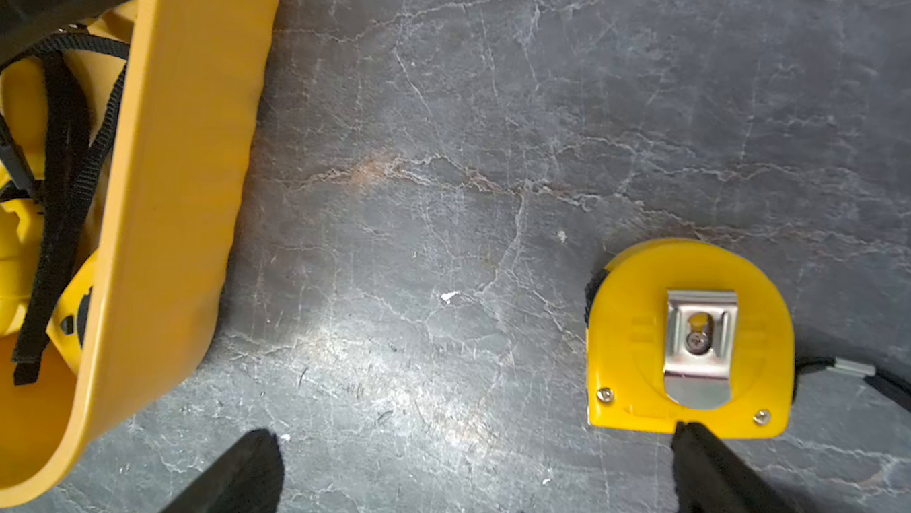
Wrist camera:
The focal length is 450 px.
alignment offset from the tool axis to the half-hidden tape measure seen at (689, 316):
Right 0.06 metres; up 0.00 metres
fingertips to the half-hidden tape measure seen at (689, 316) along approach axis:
0.04 metres
